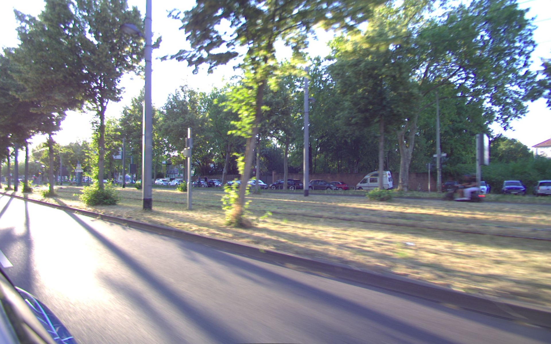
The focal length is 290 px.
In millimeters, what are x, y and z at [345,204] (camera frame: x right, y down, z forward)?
(3688, 1614, 14178)

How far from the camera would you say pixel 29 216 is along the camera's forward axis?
11111 mm

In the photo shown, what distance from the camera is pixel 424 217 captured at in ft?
30.6

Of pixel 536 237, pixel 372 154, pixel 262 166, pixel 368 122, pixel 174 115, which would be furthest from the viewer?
pixel 262 166

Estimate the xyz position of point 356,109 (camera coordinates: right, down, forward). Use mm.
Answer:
(4936, -3454, 16622)

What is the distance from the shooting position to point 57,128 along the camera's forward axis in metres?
19.5

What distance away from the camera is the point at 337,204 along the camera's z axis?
47.7 ft

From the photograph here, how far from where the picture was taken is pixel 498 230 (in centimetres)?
690

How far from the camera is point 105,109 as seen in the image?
45.2 feet

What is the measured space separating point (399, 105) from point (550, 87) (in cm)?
586

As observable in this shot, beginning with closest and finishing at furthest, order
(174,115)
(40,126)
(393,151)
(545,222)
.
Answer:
(545,222) → (40,126) → (174,115) → (393,151)

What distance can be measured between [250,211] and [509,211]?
9.98 meters

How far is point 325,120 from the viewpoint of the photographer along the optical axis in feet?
105

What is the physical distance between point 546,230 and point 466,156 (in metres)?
53.7

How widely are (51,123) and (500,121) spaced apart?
38095mm

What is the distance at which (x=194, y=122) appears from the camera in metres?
26.4

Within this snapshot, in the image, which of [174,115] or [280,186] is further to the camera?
[280,186]

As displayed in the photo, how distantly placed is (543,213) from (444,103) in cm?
2373

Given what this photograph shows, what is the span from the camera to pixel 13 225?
906 centimetres

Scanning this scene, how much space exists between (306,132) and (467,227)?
42.4 feet

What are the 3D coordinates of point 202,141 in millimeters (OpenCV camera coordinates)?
(-6579, -2742, 27252)

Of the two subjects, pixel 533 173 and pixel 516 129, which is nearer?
pixel 516 129

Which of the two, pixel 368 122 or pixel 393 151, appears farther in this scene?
pixel 393 151
